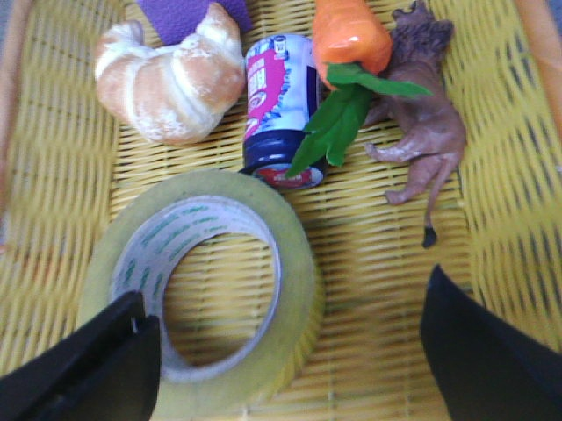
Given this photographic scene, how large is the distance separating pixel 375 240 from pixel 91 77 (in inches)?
8.59

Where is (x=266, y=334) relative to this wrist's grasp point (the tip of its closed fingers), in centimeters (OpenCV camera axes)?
(-0.8, 2.5, 6.8)

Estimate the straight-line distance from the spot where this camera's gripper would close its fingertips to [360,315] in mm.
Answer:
122

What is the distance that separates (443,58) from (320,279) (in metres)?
0.145

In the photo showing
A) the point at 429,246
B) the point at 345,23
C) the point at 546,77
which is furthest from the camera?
the point at 429,246

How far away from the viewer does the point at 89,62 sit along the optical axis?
30.0 cm

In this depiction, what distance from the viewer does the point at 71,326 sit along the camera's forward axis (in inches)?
9.72

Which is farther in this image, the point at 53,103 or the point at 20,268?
the point at 53,103

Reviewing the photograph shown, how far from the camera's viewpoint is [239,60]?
25.8cm

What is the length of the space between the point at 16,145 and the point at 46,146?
1.7 cm

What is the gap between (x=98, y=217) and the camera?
0.913 feet

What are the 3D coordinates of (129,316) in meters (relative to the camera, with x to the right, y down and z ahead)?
(-0.034, 0.027, 0.100)

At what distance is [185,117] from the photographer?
253 mm

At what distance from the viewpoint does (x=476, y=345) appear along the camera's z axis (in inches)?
3.42

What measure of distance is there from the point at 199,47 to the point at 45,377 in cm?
21.0

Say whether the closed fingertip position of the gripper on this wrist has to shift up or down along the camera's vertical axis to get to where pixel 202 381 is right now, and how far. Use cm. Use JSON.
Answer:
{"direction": "down", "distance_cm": 4.4}

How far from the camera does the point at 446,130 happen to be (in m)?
0.231

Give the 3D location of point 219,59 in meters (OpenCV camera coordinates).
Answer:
(-0.034, -0.081, 0.249)

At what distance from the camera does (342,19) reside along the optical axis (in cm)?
21.5

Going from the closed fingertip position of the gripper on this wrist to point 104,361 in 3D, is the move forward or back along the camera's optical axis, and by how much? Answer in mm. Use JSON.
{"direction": "back", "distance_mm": 29}

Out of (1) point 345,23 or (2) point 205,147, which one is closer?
(1) point 345,23

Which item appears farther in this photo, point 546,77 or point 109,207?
point 109,207

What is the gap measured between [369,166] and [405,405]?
0.130 metres

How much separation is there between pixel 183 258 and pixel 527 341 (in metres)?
0.208

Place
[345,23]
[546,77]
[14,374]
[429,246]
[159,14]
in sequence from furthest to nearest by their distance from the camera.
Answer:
[159,14]
[429,246]
[345,23]
[546,77]
[14,374]

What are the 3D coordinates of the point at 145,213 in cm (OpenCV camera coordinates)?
(-6.8, 0.7, 22.1)

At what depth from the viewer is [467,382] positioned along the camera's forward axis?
3.58 inches
